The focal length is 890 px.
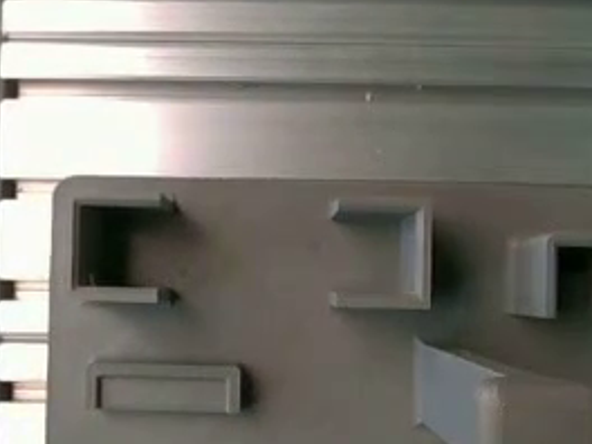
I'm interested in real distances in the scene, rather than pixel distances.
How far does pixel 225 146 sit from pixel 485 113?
0.342ft

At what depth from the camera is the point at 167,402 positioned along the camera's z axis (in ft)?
1.085

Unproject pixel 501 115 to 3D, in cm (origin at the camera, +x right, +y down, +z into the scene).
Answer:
(8.1, -4.2, 35.7)

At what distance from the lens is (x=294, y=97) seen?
0.355 m

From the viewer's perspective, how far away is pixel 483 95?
357 millimetres

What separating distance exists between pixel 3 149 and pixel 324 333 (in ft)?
0.480

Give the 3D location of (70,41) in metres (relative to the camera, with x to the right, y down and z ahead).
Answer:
(-0.090, -0.072, 0.356)

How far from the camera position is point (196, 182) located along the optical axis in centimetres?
34.6

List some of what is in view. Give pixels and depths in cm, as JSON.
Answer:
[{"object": "grey holder plate", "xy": [301, 301], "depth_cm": 34.3}]

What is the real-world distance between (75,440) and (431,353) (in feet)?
0.461

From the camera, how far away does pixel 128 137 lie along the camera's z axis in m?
0.353

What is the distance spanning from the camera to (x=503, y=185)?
0.350 meters

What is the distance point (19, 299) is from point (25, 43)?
10.2cm

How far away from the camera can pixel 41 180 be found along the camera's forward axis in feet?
1.160

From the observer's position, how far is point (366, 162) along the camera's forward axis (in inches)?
13.93
